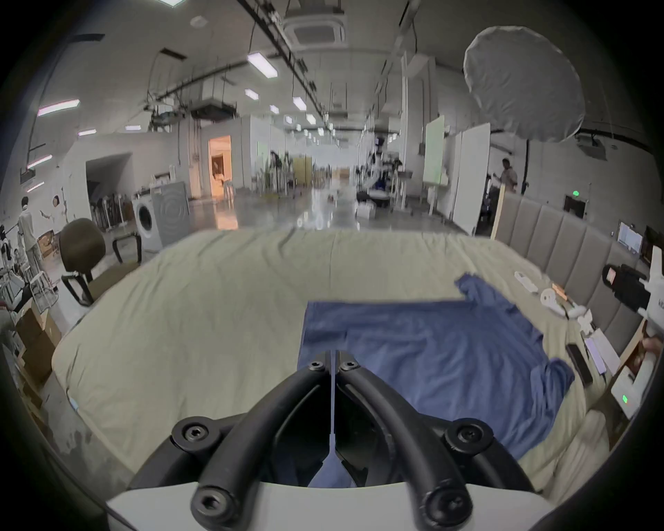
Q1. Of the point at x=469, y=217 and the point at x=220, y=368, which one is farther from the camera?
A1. the point at x=469, y=217

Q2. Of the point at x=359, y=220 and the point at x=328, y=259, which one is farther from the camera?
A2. the point at x=359, y=220

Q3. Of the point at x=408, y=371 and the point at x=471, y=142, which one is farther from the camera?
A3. the point at x=471, y=142

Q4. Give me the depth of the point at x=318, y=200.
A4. 472 centimetres

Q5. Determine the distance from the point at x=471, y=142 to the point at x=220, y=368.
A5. 376 centimetres

